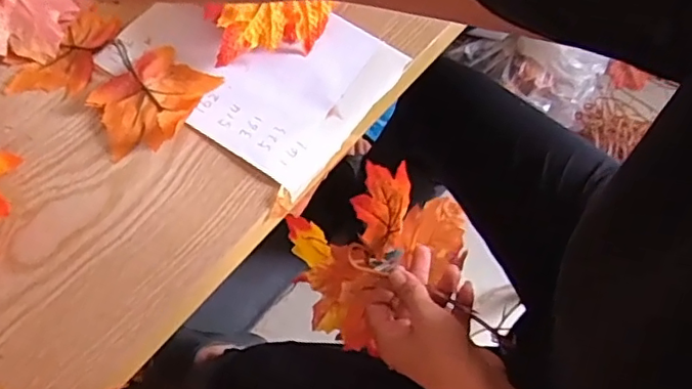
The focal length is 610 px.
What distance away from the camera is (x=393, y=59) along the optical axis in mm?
451

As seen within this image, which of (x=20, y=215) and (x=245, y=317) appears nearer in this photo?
(x=20, y=215)

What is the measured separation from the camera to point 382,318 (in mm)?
476

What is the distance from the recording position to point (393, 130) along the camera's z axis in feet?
2.240

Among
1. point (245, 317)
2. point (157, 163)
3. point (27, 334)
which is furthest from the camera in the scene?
point (245, 317)

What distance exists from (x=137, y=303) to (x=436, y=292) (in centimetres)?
22.5

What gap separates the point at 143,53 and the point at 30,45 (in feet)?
0.256

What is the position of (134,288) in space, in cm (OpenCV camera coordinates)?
(-12.8, 5.7, 36.8)

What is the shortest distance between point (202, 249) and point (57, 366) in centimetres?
10.5

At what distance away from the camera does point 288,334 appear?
3.774 feet

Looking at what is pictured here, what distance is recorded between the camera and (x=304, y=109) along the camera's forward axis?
42.9 cm

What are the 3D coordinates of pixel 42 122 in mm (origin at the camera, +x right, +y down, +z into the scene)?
(-207, -49, 414)

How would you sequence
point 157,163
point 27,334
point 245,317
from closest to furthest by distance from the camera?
point 27,334 → point 157,163 → point 245,317

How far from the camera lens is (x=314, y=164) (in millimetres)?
420

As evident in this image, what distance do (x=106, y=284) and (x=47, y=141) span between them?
0.370 ft

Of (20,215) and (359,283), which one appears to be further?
(359,283)

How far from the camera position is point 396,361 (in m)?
0.443

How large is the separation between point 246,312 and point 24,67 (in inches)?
28.77

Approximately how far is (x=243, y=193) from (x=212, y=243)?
0.127 feet

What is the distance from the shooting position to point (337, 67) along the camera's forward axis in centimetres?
44.4

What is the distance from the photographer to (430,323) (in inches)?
16.89

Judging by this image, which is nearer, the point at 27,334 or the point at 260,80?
the point at 27,334

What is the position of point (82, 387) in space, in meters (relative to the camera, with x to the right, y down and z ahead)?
(-0.149, 0.109, 0.343)
